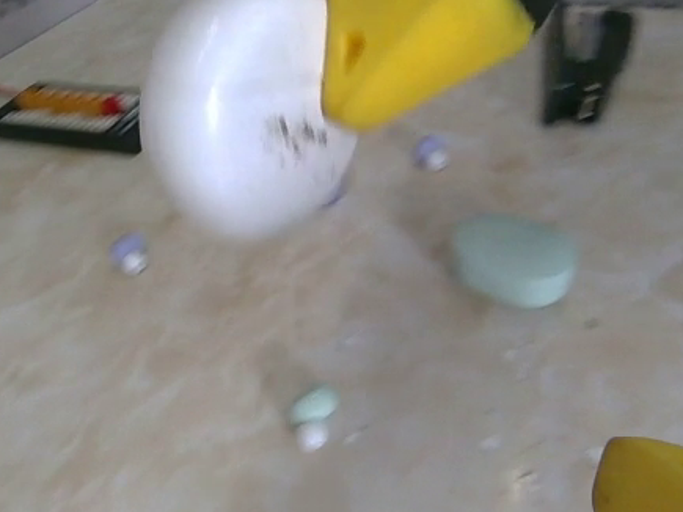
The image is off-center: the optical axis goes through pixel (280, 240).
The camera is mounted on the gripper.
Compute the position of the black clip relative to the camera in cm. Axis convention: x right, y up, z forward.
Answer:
(20.5, 11.8, 41.0)
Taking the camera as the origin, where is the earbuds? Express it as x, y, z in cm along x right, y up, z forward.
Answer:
(1.5, -6.9, 25.8)
